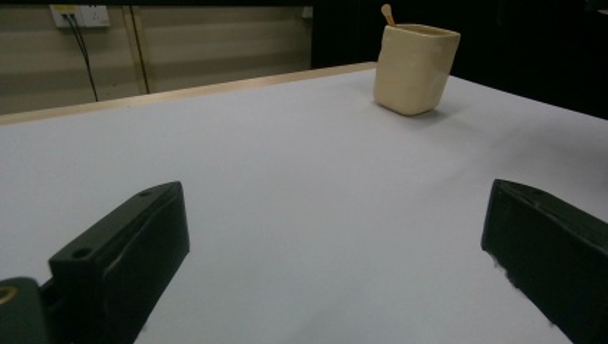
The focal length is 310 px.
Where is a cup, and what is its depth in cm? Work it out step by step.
Position in the image: (416, 68)
Edges: (379, 61), (446, 78)
Size in pixels = sqrt((446 - 379)**2 + (78 - 61)**2) = 69 px
Actual size ~ 9.5 cm
Depth = focal length * actual size / size in pixels = 310 * 9.5 / 69 = 42.7 cm
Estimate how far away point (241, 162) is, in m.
0.313
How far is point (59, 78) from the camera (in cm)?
117.8
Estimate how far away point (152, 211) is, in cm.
7.2
